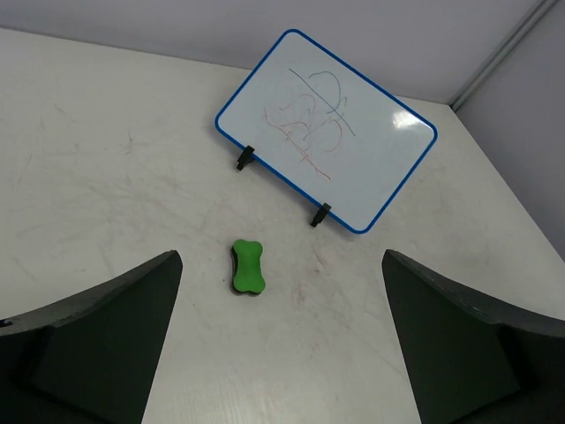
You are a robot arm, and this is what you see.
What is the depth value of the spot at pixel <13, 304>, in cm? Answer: Approximately 33.5 centimeters.
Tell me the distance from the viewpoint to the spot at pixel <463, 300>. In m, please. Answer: Approximately 0.090 meters.
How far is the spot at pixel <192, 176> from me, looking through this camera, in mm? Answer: Approximately 499 millimeters.
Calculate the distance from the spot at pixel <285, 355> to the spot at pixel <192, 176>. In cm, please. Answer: Approximately 27.5 centimeters.
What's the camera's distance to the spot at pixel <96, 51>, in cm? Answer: Approximately 57.6 centimeters.
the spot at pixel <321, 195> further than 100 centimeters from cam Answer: No.
